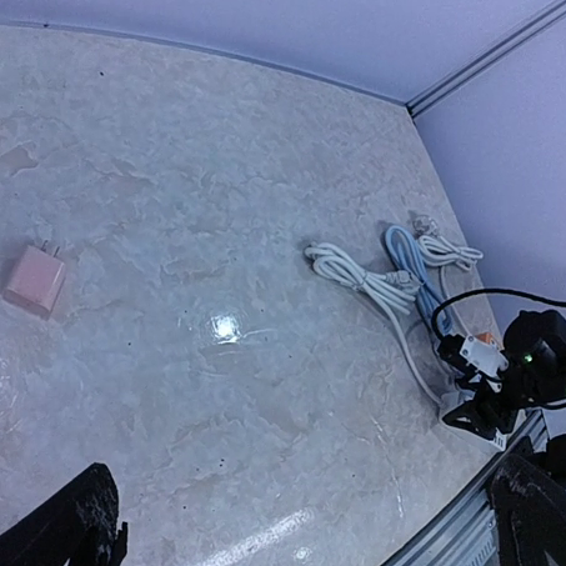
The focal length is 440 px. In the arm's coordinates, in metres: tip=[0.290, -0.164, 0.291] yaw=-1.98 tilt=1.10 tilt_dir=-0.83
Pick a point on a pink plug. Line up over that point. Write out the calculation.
Pink plug: pixel (31, 289)
Going straight down, the gripper lands at: (79, 474)
Error right in the picture ≈ -0.064 m
Error up in the picture ≈ 0.132 m
Picture right, in the arm's axes = (cos(yaw), sin(yaw)) = (cos(-1.98), sin(-1.98)) = (-0.398, -0.917)
Picture up, in the arm's axes = (-sin(yaw), cos(yaw)) = (0.917, -0.398)
Move = error right × picture right + error up × picture up = -0.064 × (-0.398, -0.917) + 0.132 × (0.917, -0.398) = (0.147, 0.006) m
New position = tip + move = (0.290, -0.164) + (0.147, 0.006) = (0.437, -0.158) m
Length of the move = √(0.147² + 0.006²) = 0.147 m
Already lined up (within 0.02 m)? 0.147 ≥ 0.02, so no
